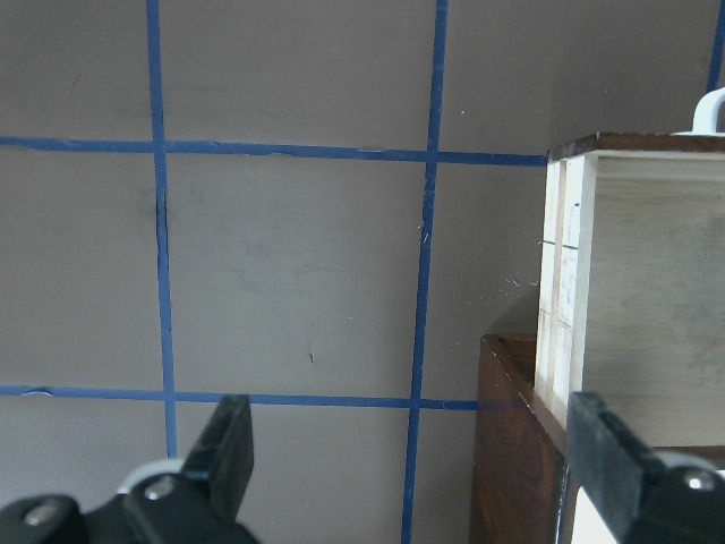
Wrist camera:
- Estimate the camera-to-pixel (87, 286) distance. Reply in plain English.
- Pixel (87, 286) sits about 481 mm away.
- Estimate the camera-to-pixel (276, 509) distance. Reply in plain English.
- Pixel (276, 509) sits about 531 mm away.
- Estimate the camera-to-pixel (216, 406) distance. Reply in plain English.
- Pixel (216, 406) sits about 507 mm away.
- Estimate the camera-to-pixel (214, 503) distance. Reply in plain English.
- Pixel (214, 503) sits about 108 mm away.
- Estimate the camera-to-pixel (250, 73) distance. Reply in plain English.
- Pixel (250, 73) sits about 445 mm away.
